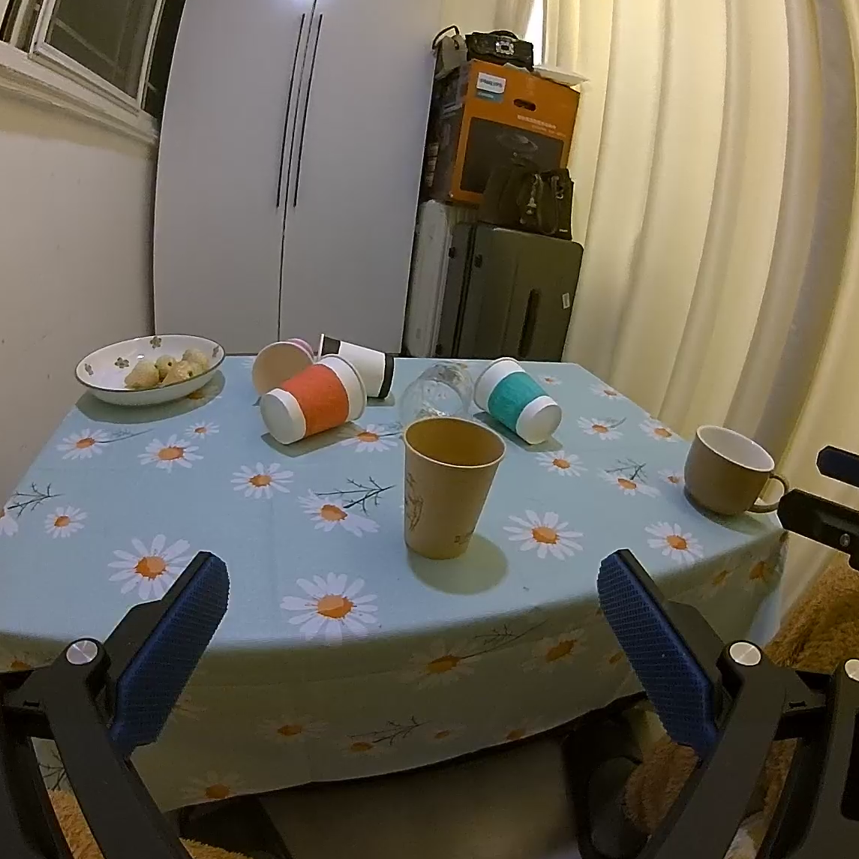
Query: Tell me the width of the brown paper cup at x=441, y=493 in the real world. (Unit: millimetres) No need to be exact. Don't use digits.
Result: fifty-seven millimetres
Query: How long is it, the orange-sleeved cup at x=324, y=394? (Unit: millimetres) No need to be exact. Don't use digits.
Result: one hundred seven millimetres
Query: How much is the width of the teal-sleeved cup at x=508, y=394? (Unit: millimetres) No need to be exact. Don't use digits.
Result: sixty-four millimetres
